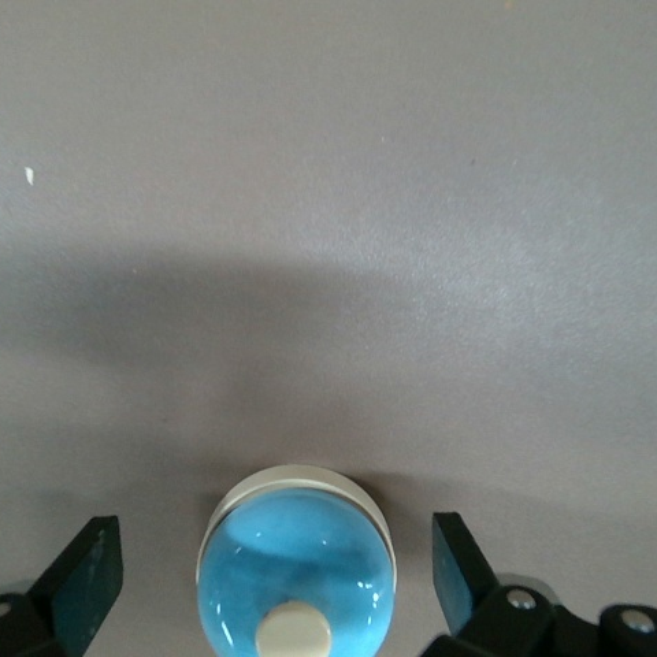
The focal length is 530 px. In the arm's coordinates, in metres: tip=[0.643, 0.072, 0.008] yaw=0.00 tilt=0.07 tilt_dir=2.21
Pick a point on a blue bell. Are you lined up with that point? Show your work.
Blue bell: at (296, 576)
Going straight down, the gripper lands at: (276, 523)
Gap right in the image ≈ 0.008 m
Gap up in the image ≈ -0.004 m
Image right, in the arm's axes = (cos(yaw), sin(yaw)) = (cos(0.00), sin(0.00)) = (1.000, 0.000)
Image up, in the arm's axes = (-sin(yaw), cos(yaw)) = (0.000, 1.000)
Move = gap right × image right + gap up × image up = 0.008 × (1.000, 0.000) + (-0.004) × (0.000, 1.000) = (0.008, -0.004) m
Goal = tip + move = (0.643, 0.072) + (0.008, -0.004) = (0.651, 0.068) m
Length of the move = √(0.008² + (-0.004)²) = 0.009 m
Lined up (within 0.02 m)? 0.009 < 0.02, so yes
